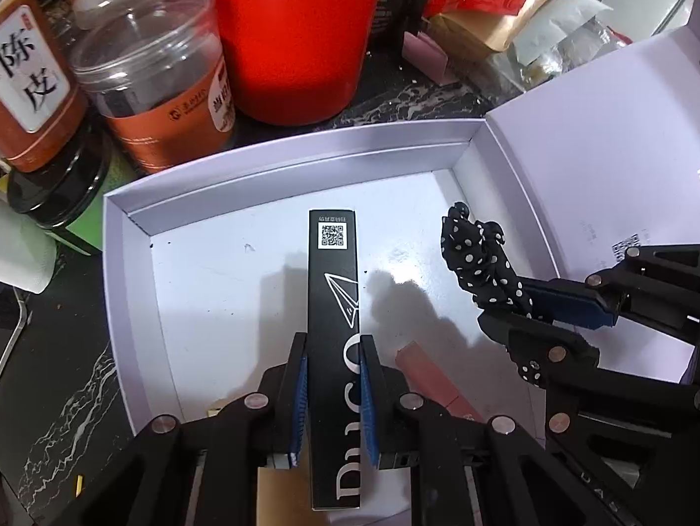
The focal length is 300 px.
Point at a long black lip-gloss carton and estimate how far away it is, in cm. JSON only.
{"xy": [334, 324], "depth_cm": 10.4}
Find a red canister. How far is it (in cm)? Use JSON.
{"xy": [296, 21], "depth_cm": 11.9}
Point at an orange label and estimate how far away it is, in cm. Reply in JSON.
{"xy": [165, 131], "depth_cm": 13.4}
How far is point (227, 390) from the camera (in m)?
0.151
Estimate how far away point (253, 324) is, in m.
0.164
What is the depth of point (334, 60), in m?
0.154
